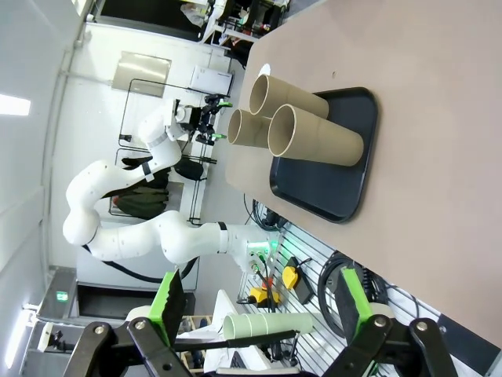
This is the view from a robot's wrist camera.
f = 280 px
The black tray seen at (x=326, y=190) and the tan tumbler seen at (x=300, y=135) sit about 8 in from each other.
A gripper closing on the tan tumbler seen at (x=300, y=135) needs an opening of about 3 in.
